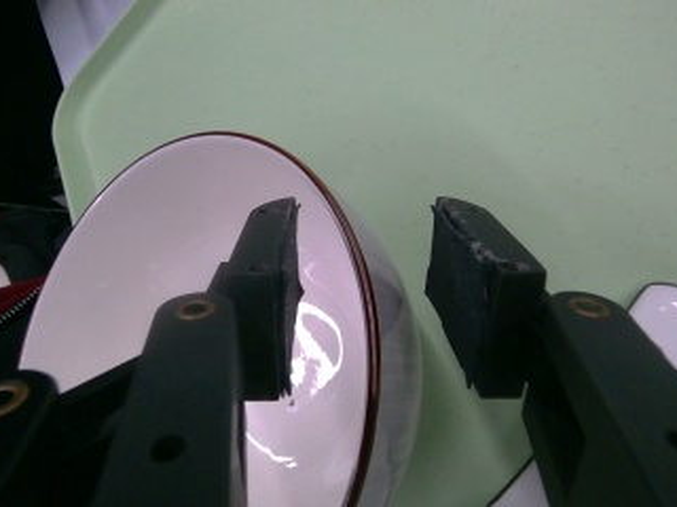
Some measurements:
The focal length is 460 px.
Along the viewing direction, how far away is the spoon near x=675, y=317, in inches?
Looks like 4.3 in.
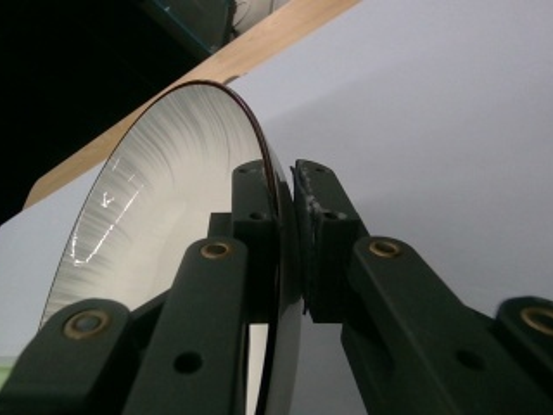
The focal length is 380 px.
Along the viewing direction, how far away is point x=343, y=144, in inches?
Looks like 8.3 in.
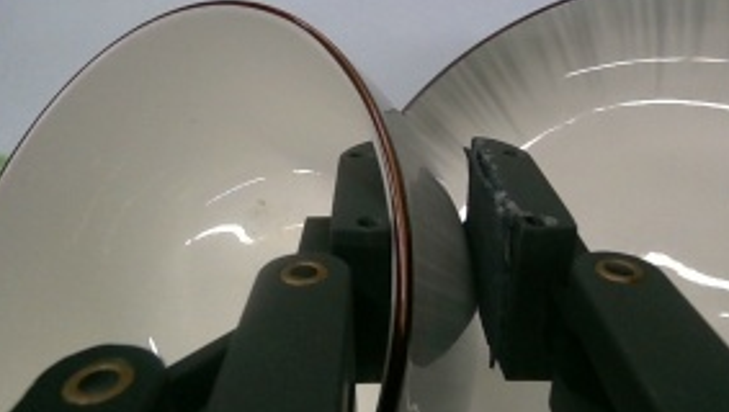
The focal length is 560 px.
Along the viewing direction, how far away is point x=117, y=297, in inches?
Looks like 7.5 in.
